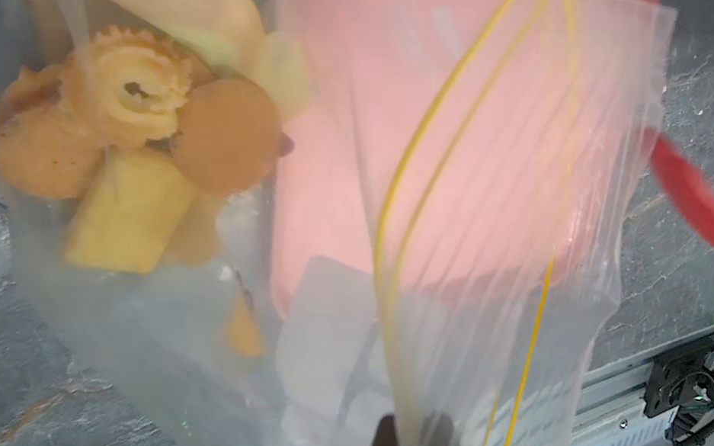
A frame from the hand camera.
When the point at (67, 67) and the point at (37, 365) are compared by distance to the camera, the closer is the point at (67, 67).
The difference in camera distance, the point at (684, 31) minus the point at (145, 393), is 46 mm.
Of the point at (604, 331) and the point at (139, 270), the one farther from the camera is the point at (604, 331).
